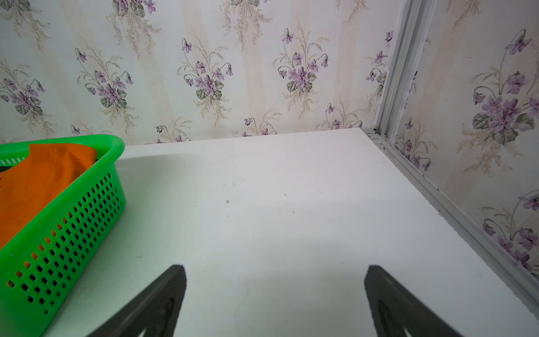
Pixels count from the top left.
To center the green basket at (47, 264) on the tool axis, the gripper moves 21.4 cm left and 7.0 cm down.
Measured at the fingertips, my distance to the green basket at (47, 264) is 23.2 cm.
